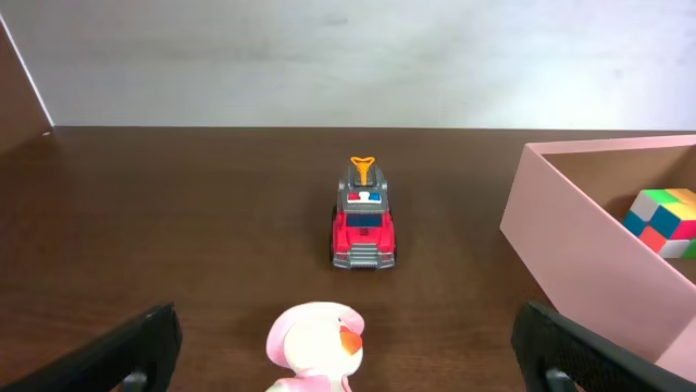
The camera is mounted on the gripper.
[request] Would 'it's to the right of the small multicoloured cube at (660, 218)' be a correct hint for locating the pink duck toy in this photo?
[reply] No.
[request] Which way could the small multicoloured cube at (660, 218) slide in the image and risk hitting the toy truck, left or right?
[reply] Left.
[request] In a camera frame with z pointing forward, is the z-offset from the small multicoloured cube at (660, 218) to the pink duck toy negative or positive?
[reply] Negative.
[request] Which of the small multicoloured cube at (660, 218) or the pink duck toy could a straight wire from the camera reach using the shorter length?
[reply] The pink duck toy.
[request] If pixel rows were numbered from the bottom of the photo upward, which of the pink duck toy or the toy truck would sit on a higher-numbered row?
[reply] The toy truck.
